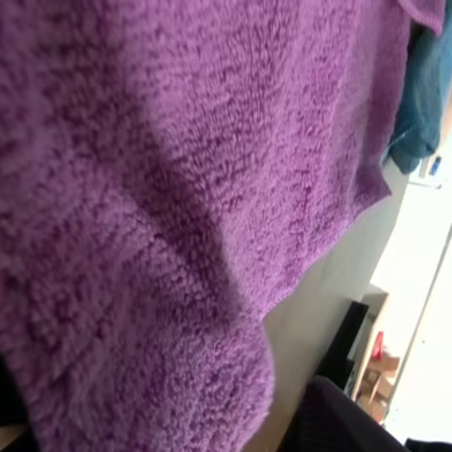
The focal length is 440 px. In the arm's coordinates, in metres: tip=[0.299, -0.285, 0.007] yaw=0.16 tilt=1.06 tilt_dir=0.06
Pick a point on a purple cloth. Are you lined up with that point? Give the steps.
Purple cloth: pixel (156, 132)
Going straight down, the gripper lands at: (166, 381)
Error right in the picture ~ 0.011 m (measured in the arm's xy plane; from this camera angle, the point appears left of the landing spot)
Error up in the picture ~ 0.053 m
Picture right, in the arm's axes = (cos(yaw), sin(yaw)) = (cos(0.16), sin(0.16)) = (0.987, 0.159)
Picture up, in the arm's axes = (-sin(yaw), cos(yaw)) = (-0.159, 0.987)
Move = error right * picture right + error up * picture up = 0.011 * (0.987, 0.159) + 0.053 * (-0.159, 0.987) = (0.002, 0.054) m
New position = tip + move = (0.299, -0.285) + (0.002, 0.054) = (0.301, -0.231) m
Length of the move = sqrt(0.002**2 + 0.054**2) = 0.054 m
Lined up (within 0.02 m)? 0.054 >= 0.02, so no
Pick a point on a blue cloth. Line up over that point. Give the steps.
Blue cloth: pixel (413, 143)
Going straight down, the gripper lands at: (166, 381)
Error right in the picture ~ 0.348 m
Error up in the picture ~ -0.039 m (measured in the arm's xy plane; from this camera angle, the point appears above the landing spot)
Picture right, in the arm's axes = (cos(yaw), sin(yaw)) = (cos(0.16), sin(0.16)) = (0.987, 0.159)
Picture up, in the arm's axes = (-sin(yaw), cos(yaw)) = (-0.159, 0.987)
Move = error right * picture right + error up * picture up = 0.348 * (0.987, 0.159) + (-0.039) * (-0.159, 0.987) = (0.350, 0.017) m
New position = tip + move = (0.299, -0.285) + (0.350, 0.017) = (0.649, -0.268) m
Length of the move = sqrt(0.350**2 + 0.017**2) = 0.350 m
Already lined up (within 0.02 m)? 0.350 >= 0.02, so no
